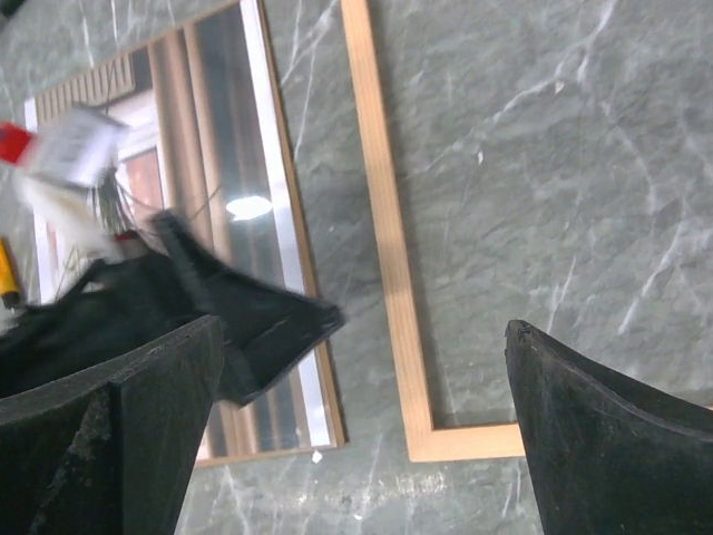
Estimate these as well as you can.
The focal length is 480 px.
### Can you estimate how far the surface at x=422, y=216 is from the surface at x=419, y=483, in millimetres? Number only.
198

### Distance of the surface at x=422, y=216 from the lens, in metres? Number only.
0.368

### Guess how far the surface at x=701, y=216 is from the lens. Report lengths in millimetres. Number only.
299

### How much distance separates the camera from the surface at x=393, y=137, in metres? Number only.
0.382

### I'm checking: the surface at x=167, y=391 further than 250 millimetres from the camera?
no

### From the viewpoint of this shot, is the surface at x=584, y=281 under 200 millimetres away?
no

